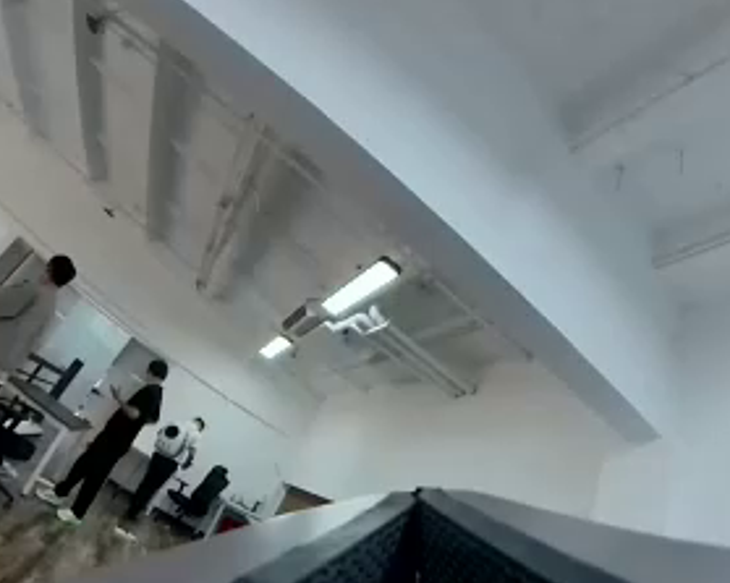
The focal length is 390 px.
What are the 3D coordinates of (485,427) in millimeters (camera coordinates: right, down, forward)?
(1037, 1195, 3256)

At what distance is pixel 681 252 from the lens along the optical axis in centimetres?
190.3

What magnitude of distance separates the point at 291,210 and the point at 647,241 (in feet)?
10.261

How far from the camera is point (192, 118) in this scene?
12.421 feet

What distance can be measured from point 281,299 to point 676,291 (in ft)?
15.330

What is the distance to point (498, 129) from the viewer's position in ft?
5.368

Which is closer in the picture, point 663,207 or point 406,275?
point 663,207

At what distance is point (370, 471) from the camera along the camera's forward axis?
171.00 inches

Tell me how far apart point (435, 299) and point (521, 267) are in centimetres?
209.1

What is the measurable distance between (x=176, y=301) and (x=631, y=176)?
6.645m

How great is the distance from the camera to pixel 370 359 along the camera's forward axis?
5285 mm

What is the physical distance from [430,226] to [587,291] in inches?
33.47

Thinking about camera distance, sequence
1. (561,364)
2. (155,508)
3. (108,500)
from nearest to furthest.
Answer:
(561,364) < (108,500) < (155,508)

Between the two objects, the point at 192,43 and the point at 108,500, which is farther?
the point at 108,500

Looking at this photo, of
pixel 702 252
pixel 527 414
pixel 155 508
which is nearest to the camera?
pixel 702 252

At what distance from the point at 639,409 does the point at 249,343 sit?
6.304 metres

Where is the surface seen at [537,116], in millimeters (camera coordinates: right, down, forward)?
(885, -923, 1853)

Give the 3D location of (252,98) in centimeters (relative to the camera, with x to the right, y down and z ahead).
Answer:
(-38.5, -64.8, 124.7)

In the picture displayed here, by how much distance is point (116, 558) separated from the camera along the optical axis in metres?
2.774

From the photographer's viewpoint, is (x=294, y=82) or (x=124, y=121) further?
(x=124, y=121)

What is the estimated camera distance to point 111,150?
5.216 metres

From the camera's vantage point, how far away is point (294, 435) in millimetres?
6869

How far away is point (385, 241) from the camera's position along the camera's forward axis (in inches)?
139.73
